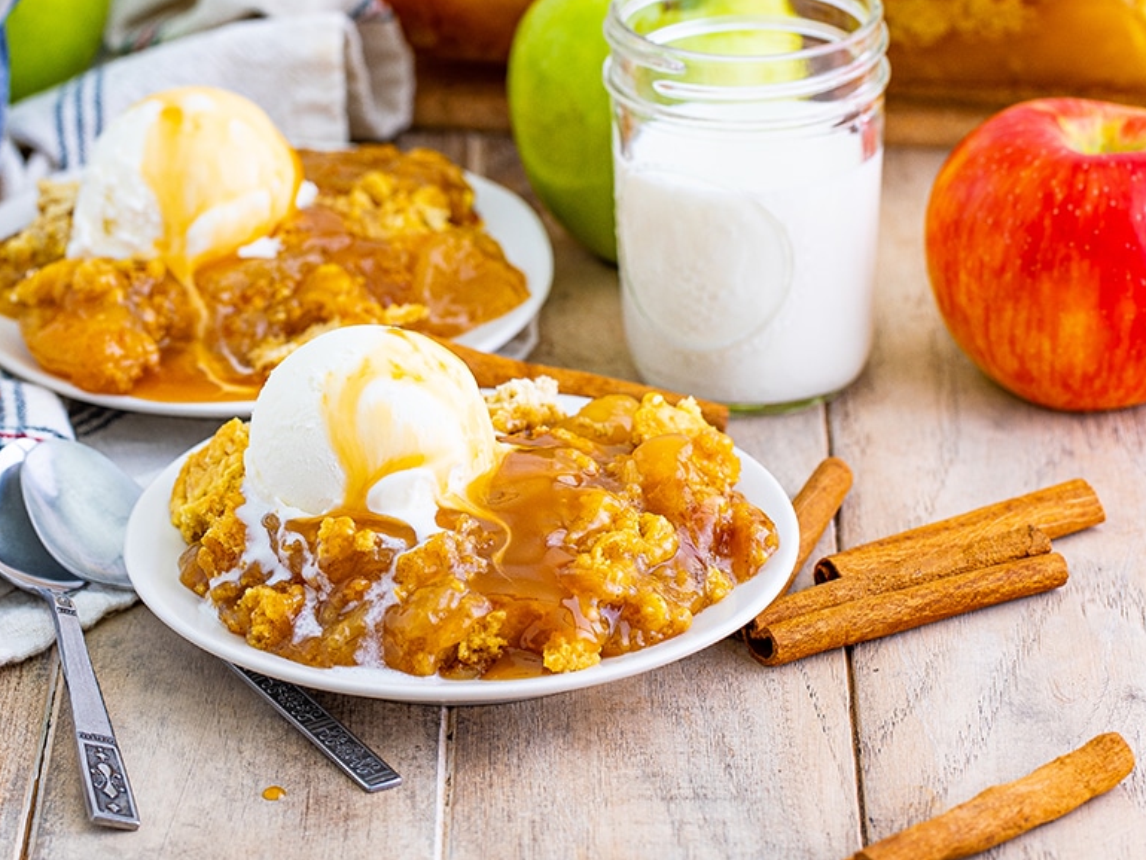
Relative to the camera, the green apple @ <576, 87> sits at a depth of 72 cm.
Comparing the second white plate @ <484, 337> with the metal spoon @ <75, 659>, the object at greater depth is the second white plate.
